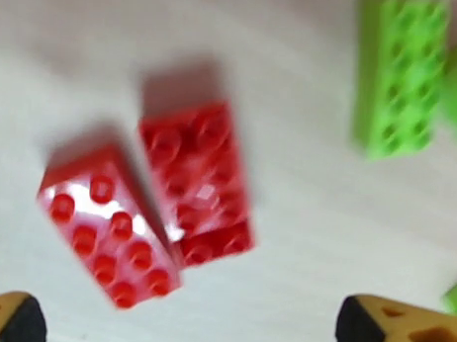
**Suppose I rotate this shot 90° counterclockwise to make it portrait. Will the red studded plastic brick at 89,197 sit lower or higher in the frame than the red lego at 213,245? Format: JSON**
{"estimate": "lower"}

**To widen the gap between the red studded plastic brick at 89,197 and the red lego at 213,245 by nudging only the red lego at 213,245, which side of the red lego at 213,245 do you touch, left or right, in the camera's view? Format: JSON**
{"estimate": "left"}

